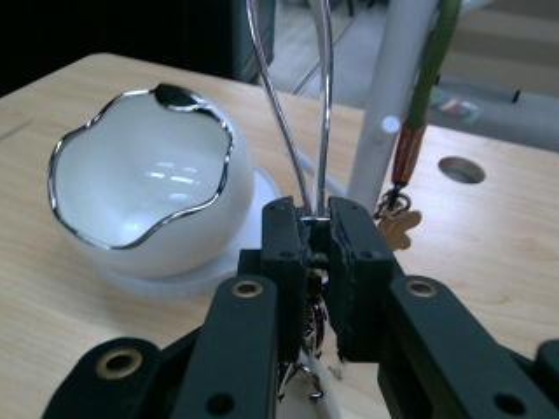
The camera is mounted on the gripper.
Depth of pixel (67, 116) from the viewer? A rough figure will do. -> 45 centimetres
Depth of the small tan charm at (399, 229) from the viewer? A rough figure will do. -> 25 centimetres
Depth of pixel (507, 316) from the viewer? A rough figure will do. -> 28 centimetres
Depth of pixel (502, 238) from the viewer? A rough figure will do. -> 34 centimetres
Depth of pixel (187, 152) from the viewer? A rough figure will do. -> 30 centimetres
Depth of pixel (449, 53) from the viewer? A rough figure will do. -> 139 centimetres
